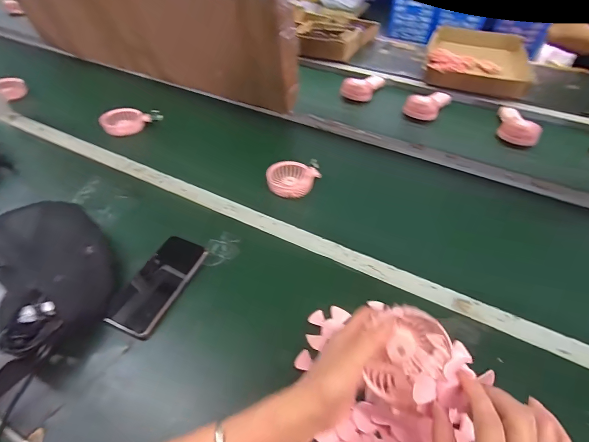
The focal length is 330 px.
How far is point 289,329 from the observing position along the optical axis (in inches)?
24.26

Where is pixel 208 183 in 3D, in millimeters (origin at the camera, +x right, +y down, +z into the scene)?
(-292, -127, 1136)

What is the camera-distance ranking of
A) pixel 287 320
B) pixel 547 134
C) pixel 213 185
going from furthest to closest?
1. pixel 213 185
2. pixel 547 134
3. pixel 287 320

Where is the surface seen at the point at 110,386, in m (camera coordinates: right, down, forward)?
(-0.236, 0.213, 0.429)

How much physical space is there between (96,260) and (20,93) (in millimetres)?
790

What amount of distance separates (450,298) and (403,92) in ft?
2.380

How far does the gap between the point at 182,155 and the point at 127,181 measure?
48.6 cm

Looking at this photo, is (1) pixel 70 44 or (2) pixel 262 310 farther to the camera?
(1) pixel 70 44

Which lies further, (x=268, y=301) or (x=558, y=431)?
(x=268, y=301)

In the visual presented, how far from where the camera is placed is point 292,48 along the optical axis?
0.755 meters

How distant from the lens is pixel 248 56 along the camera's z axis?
788mm

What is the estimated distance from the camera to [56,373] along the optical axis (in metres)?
0.437

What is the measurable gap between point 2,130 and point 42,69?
828 millimetres

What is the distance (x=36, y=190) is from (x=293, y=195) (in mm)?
528

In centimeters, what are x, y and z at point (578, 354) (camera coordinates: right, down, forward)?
(37.8, 17.8, 44.4)

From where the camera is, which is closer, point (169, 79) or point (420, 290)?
point (420, 290)

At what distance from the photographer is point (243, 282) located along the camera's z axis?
62.8 cm

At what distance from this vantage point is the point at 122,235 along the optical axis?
567 millimetres

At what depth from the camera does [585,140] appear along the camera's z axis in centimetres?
78.5

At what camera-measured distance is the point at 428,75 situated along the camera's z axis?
1086 mm

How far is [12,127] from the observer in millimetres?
775

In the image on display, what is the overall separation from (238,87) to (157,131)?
1.100 feet

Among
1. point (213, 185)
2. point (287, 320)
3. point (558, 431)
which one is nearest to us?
point (558, 431)
